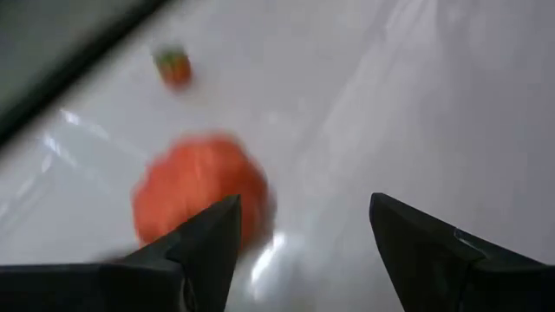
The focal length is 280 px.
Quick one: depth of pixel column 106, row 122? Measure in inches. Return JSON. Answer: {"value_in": 10.5}
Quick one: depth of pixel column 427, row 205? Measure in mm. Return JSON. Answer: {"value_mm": 202}
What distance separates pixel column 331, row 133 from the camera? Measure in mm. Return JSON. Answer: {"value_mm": 237}
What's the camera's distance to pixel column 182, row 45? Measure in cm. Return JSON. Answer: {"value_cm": 30.3}
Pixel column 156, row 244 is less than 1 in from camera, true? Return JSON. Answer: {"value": false}
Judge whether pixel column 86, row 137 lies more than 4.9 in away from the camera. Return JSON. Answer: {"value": true}
